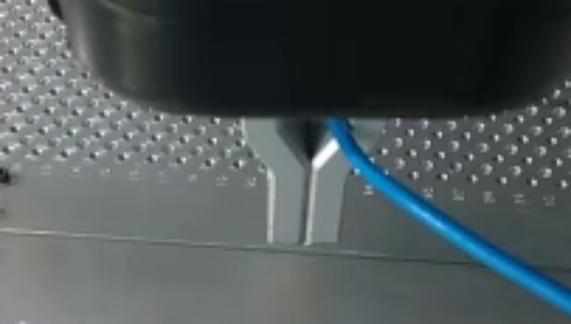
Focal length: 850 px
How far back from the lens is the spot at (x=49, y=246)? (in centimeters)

Around 53.1 cm.

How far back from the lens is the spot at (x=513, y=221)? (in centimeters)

Around 56.8 cm.

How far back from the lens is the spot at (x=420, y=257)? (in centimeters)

Around 54.4 cm.

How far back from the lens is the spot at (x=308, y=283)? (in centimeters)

Around 52.5 cm.

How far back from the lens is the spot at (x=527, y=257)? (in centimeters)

Around 54.9 cm.

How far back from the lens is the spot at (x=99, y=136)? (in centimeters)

Around 59.6 cm.

